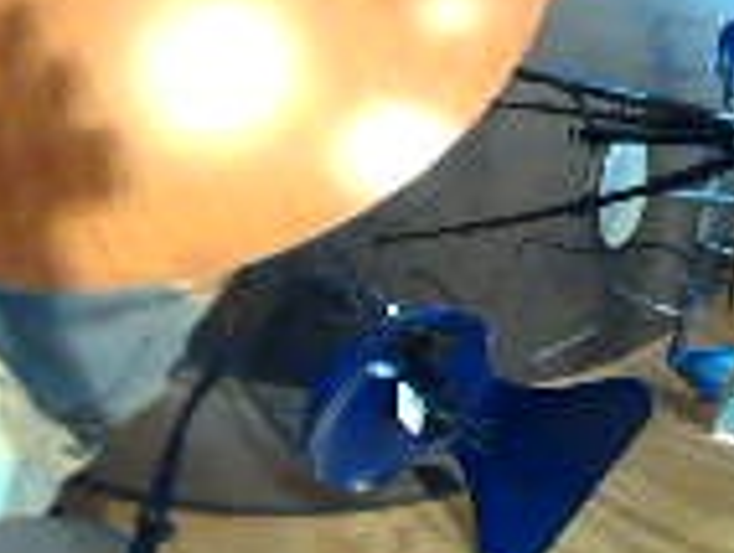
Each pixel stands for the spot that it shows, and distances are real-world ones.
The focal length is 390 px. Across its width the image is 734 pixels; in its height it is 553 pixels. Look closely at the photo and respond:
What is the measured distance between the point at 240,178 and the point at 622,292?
2.345 meters

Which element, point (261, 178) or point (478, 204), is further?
point (478, 204)

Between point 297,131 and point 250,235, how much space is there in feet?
0.234

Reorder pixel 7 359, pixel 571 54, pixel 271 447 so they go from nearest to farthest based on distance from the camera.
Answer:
pixel 7 359, pixel 271 447, pixel 571 54

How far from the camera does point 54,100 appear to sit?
5.77 inches

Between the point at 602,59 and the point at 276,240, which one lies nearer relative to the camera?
the point at 276,240

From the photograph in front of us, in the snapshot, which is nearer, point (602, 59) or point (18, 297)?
point (18, 297)

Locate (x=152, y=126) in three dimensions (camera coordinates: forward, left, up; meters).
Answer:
(0.180, 0.116, 0.077)

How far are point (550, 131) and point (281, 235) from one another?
4.768 ft

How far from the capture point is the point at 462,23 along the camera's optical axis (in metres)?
0.256

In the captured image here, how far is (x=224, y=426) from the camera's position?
3.355 feet

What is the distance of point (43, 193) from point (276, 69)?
155 mm

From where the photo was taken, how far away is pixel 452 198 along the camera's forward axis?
126.2cm

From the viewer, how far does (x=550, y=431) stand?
29.47 inches

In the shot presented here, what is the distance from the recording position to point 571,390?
77.1 centimetres

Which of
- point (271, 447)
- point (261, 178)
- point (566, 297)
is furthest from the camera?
point (566, 297)

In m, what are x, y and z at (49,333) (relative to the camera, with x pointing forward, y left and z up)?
(0.306, 0.294, -0.077)

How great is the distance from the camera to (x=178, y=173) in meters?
0.198

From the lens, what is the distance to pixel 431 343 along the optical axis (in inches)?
30.02

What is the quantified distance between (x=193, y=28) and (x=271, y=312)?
0.987 meters

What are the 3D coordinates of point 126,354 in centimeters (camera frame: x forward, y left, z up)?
(36.9, 24.1, -9.6)

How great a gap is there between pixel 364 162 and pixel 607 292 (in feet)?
6.910

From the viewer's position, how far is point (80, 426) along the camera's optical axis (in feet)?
1.271
